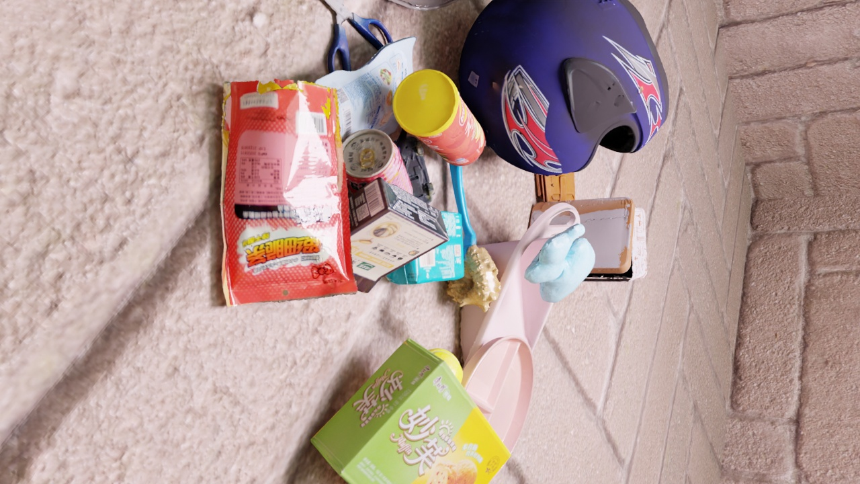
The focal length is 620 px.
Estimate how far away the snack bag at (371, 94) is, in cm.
70.6
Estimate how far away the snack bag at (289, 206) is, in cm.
58.4
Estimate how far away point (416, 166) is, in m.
0.758
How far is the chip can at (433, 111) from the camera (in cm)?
74.8
